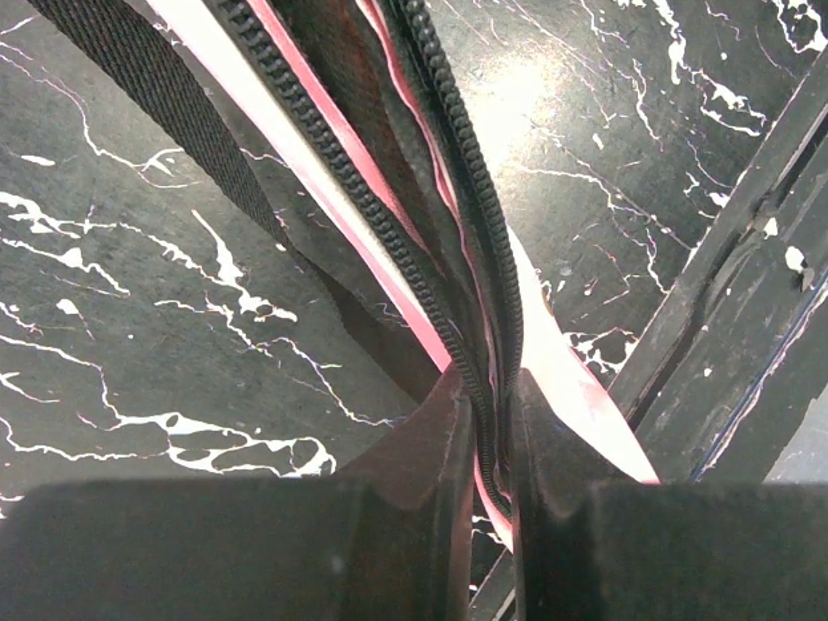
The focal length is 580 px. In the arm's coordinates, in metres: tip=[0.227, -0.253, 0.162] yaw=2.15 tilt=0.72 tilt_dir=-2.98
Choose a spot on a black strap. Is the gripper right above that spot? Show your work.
Black strap: at (93, 16)
Spot straight below the gripper: (396, 277)
Offset right in the picture ≈ -0.113 m
Offset up in the picture ≈ 0.109 m
Picture right, in the arm's axes = (cos(yaw), sin(yaw)) = (cos(2.15), sin(2.15)) = (-0.547, 0.837)
Picture up, in the arm's axes = (-sin(yaw), cos(yaw)) = (-0.837, -0.547)
Move = offset right * picture right + offset up * picture up = -0.113 * (-0.547, 0.837) + 0.109 * (-0.837, -0.547) = (-0.029, -0.154) m
Goal = tip + move = (0.227, -0.253) + (-0.029, -0.154) = (0.198, -0.407) m
Distance to move = sqrt((-0.029)^2 + (-0.154)^2) = 0.157 m
Lined up (within 0.02 m)? 0.157 >= 0.02, so no
